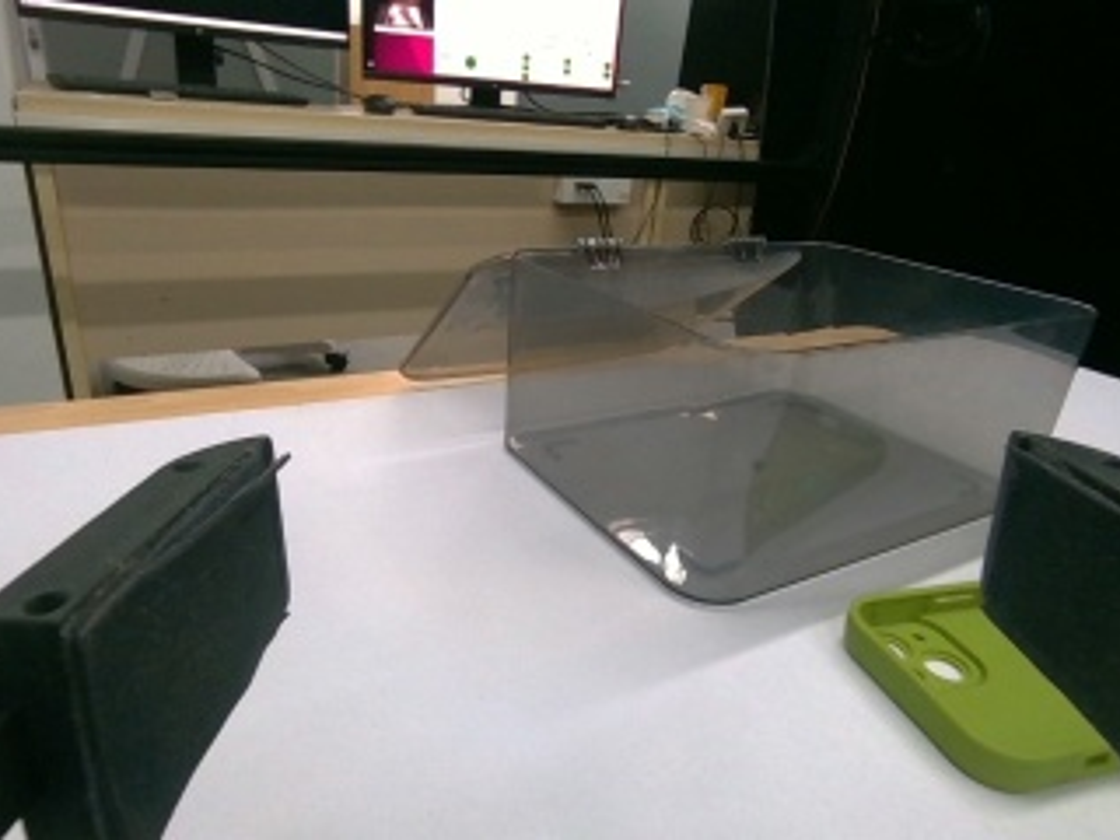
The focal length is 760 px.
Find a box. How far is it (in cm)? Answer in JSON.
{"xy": [768, 421], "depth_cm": 24.8}
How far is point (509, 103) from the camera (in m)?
1.86
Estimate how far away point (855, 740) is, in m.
0.22
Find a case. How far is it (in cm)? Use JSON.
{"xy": [967, 687], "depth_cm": 24.3}
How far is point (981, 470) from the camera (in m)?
0.34
